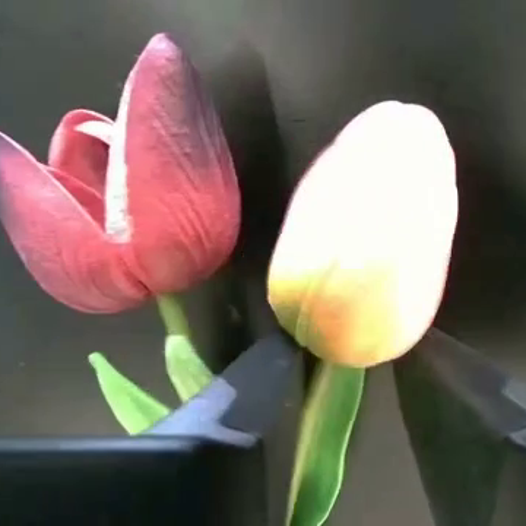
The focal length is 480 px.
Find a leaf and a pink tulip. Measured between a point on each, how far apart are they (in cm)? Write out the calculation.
Leaf: pixel (332, 406), depth ≈ 9.8 cm
Pink tulip: pixel (120, 214), depth ≈ 8.3 cm
Gap in the image plane ≈ 5.4 cm
Depth gap = 9.8 - 8.3 = 1.5 cm
Distance = √(gap in the image plane² + depth gap²) = √(5.4² + 1.5²) = 5.6 cm
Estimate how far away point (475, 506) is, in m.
0.067
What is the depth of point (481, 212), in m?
0.093
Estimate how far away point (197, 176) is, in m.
0.084
